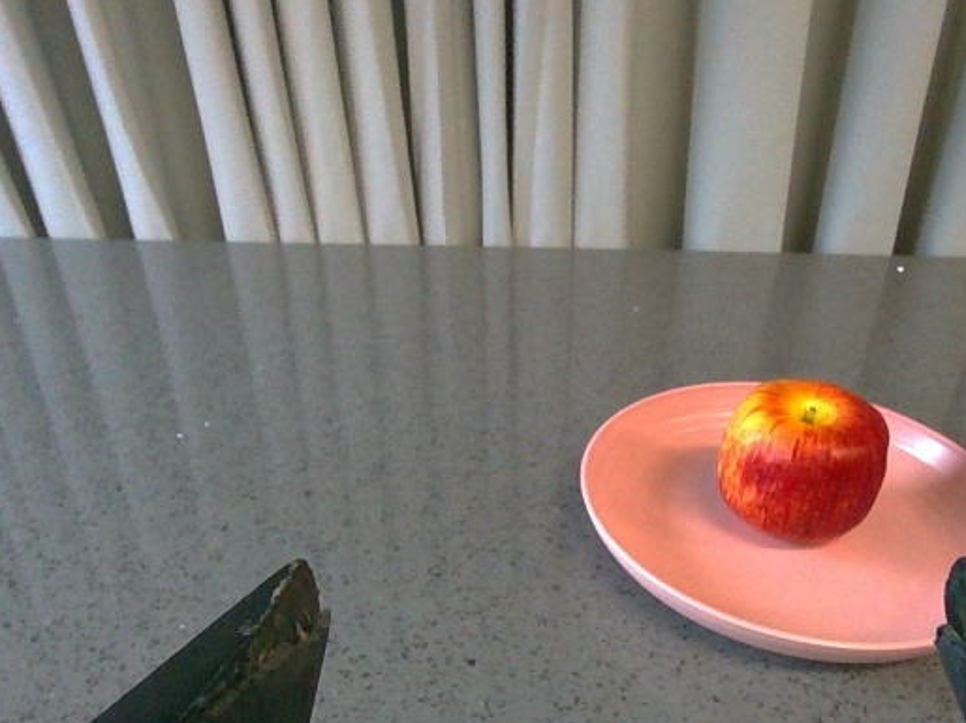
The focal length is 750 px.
Q1. Sideways and up-down adjustment to point the claw at the wide pink plate at <857, 598>? Use a full sentence.
A1. The horizontal and vertical correction to target the wide pink plate at <857, 598> is 0.119 m right and 0.152 m down.

Q2. From the wrist camera, does the apple at <803, 453> show up left or right of the gripper? Use a full sentence.
A2. To bring the tool in line with the apple at <803, 453>, nudge it right.

Q3. With 0.35 m more along my pointing direction, would I still be short of the apple at <803, 453>? (Y/N)
A3. N.

Q4. how far is the wide pink plate at <857, 598> in front of gripper along the direction its pointing
Use a full sentence.
A4. Counting only the direction the gripper points, the wide pink plate at <857, 598> is ahead of the jaw tips by 0.152 m.

